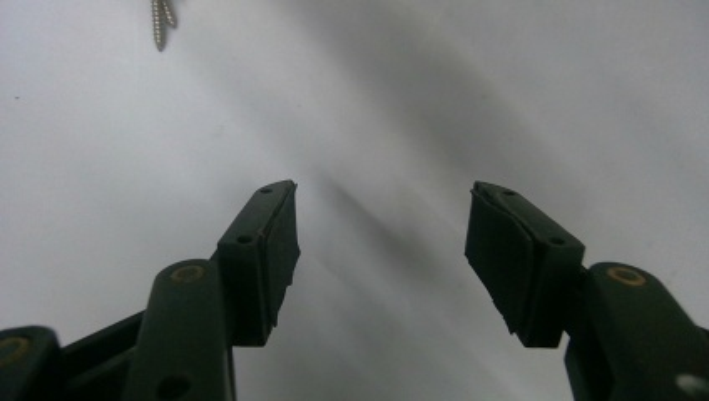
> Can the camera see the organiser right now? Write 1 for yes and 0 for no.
0
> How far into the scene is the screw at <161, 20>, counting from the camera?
4.6 in
